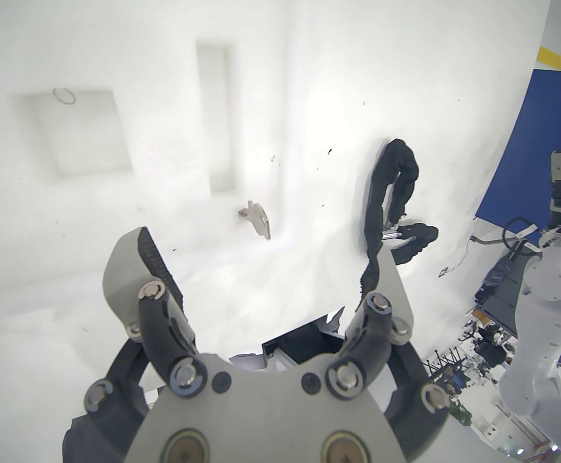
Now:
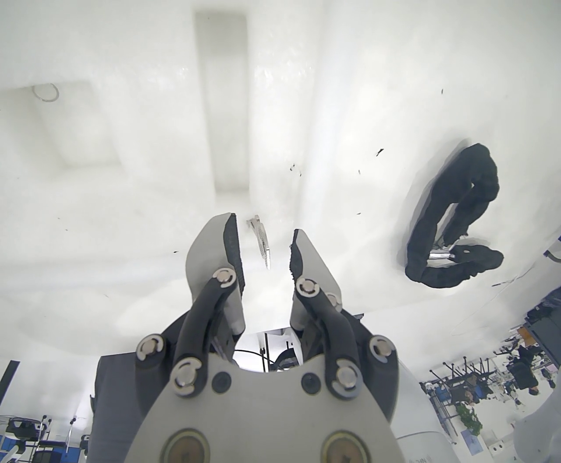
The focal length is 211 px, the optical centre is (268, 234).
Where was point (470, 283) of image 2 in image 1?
[419, 262]
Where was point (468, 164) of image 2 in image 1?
[393, 153]
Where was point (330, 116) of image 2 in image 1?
[291, 124]
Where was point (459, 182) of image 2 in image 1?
[390, 167]
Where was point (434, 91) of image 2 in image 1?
[358, 103]
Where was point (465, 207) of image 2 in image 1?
[399, 189]
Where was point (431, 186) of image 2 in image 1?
[371, 176]
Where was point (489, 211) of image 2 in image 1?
[417, 192]
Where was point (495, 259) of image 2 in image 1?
[432, 232]
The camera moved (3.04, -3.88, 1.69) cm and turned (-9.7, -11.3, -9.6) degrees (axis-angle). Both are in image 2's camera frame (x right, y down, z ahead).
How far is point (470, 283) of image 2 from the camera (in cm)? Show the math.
Match in image 1: (419, 262)
Lens distortion: too large to triangulate
Depth ≈ 36.6 cm
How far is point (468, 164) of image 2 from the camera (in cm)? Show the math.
Match in image 1: (393, 153)
Lens distortion: too large to triangulate
Depth ≈ 16.6 cm
